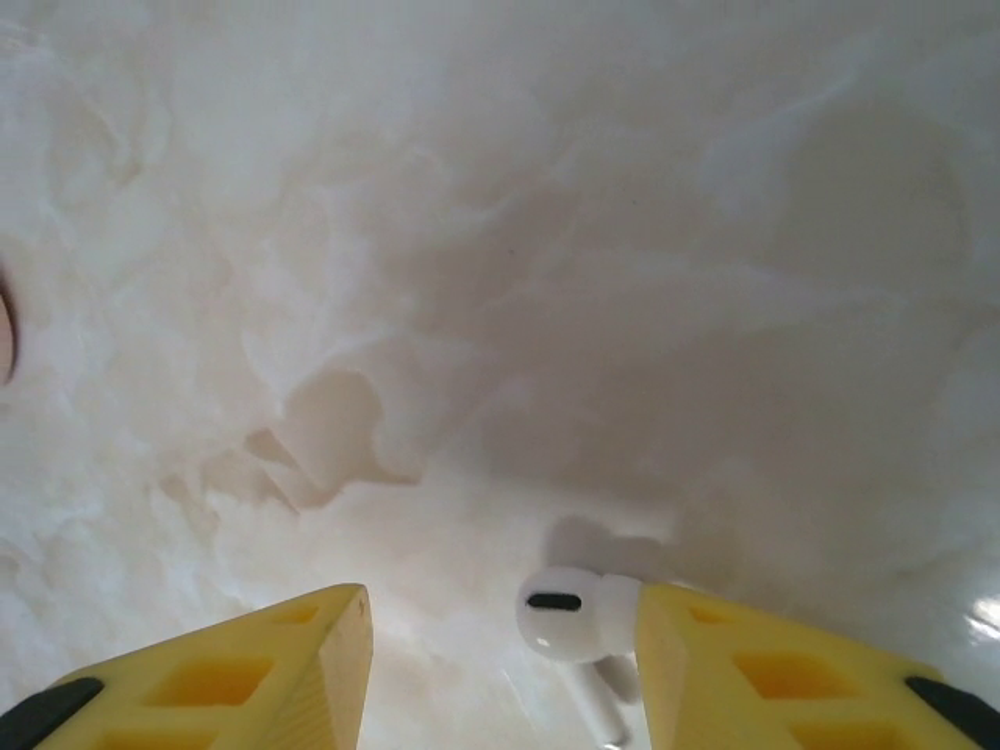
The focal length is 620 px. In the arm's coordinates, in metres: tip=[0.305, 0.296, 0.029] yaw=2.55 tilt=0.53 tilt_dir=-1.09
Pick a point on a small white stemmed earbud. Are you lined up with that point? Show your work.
Small white stemmed earbud: pixel (574, 614)
Spot straight below the gripper: (551, 559)
Gap right in the image ≈ 0.006 m
Gap up in the image ≈ -0.008 m
Image right, in the arm's axes = (cos(yaw), sin(yaw)) = (cos(2.55), sin(2.55)) = (-0.830, 0.558)
Image up, in the arm's axes = (-sin(yaw), cos(yaw)) = (-0.558, -0.830)
Move = gap right × image right + gap up × image up = 0.006 × (-0.830, 0.558) + (-0.008) × (-0.558, -0.830) = (-0.001, 0.010) m
Goal = tip + move = (0.305, 0.296) + (-0.001, 0.010) = (0.304, 0.306) m
Distance to move = √((-0.001)² + 0.010²) = 0.010 m
Lined up (within 0.02 m)? 0.010 < 0.02, so yes
